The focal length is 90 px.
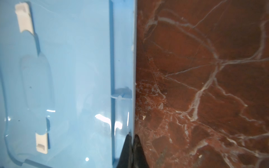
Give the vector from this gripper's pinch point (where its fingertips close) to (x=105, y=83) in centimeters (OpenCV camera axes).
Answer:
(-3.3, -5.2, 3.2)

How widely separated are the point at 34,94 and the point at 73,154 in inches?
4.09

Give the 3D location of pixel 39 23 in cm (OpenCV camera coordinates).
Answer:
(-12.0, -7.5, 12.4)

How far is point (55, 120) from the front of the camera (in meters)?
0.142

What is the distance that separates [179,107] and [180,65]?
0.180 feet

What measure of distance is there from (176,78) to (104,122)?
0.116 metres

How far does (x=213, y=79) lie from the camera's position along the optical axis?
12.7 centimetres

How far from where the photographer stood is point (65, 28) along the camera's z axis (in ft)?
0.395

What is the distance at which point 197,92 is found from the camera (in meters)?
0.130

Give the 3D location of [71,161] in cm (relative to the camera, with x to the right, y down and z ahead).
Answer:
(-9.4, 11.4, 15.0)

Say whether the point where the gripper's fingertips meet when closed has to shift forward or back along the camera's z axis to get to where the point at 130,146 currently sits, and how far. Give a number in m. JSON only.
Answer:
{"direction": "back", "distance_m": 0.018}

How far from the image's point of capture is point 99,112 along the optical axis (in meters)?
0.133

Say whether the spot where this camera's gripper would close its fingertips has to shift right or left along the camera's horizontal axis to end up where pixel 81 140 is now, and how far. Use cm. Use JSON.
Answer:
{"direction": "left", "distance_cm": 7.4}

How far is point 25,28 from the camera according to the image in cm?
12.8

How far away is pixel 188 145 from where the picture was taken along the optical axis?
142mm

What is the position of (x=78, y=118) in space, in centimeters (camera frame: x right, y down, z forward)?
(-7.6, 4.5, 13.6)

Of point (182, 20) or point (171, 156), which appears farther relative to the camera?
point (171, 156)

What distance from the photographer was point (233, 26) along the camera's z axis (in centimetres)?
11.6

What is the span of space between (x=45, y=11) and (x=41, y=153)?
20.1 centimetres

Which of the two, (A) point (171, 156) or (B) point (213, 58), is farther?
(A) point (171, 156)

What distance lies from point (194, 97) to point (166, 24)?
3.88 inches

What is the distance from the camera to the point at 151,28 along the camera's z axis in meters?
0.122

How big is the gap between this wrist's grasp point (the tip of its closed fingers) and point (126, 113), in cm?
4.0

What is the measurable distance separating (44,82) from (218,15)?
0.802ft
